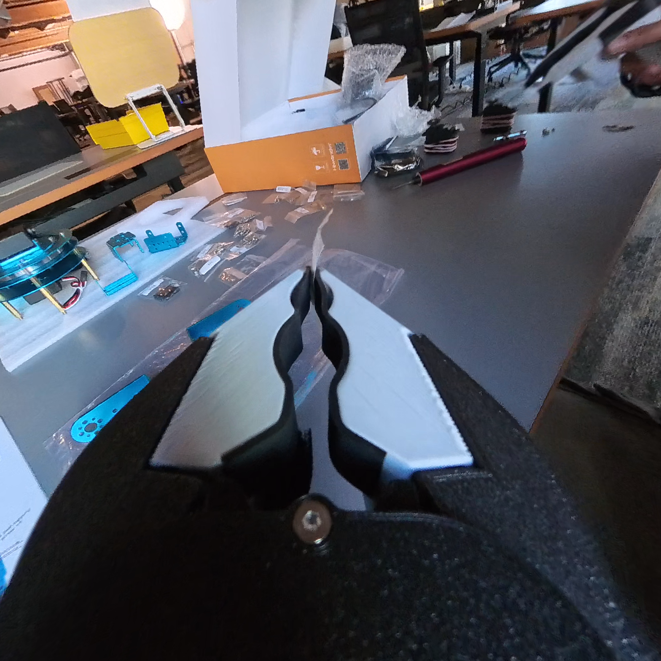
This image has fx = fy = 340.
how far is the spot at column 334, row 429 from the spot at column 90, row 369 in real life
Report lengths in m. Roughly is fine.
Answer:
0.35 m.
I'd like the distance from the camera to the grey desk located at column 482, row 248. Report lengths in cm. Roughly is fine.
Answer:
34 cm.
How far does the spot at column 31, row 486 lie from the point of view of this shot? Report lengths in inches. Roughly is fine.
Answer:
10 in.
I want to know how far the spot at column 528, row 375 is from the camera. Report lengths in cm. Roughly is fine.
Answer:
23 cm.
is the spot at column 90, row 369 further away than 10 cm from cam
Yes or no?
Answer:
Yes.
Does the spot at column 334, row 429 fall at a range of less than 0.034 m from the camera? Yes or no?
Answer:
No.
